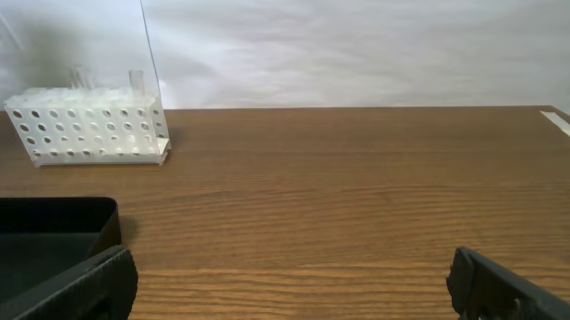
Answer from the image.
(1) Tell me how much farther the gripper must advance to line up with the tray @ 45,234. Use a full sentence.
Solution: The tray @ 45,234 lies ahead of the gripper tips, along the gripper axis, by 15.4 cm.
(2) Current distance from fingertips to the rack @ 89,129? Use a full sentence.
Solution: Measured at the fingertips, my distance to the rack @ 89,129 is 42.9 cm.
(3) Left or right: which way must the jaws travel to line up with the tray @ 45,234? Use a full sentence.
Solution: The side of the gripper that the tray @ 45,234 is on is the left.
